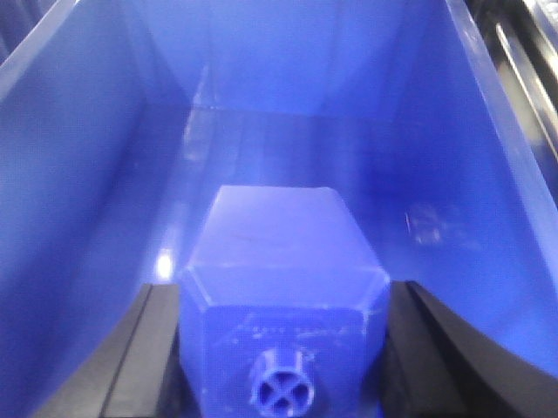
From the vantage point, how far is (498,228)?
27.5 cm

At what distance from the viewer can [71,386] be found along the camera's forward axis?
0.070m

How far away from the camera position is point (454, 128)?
1.168 ft

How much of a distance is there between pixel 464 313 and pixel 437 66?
22.8cm

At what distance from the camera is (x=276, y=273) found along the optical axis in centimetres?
8.3

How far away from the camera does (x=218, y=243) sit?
0.093m

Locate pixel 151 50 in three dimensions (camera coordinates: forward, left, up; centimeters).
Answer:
(48.6, 14.2, 16.1)

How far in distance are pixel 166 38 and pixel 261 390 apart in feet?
1.525

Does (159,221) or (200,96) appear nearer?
(159,221)

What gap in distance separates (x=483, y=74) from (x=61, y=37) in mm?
330

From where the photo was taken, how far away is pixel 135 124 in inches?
19.62

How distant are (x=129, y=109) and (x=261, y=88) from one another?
15.2 centimetres

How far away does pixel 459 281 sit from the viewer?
0.324 metres

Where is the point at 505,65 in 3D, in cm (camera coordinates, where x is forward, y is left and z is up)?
(68.2, -35.4, 20.1)

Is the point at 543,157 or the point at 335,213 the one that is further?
the point at 543,157

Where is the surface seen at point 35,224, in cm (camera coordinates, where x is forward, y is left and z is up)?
(31.8, 17.7, -2.2)

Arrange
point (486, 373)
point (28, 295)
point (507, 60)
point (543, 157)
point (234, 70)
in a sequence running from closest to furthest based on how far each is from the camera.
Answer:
point (486, 373) → point (28, 295) → point (234, 70) → point (543, 157) → point (507, 60)

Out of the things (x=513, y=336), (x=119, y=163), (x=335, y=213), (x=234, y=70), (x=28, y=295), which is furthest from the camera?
(x=234, y=70)

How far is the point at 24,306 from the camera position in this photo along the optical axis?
0.310 metres

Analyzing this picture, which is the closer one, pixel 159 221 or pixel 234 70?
pixel 159 221

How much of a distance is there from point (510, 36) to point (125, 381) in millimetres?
804

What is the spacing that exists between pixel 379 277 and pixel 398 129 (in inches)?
17.93

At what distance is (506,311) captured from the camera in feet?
0.846
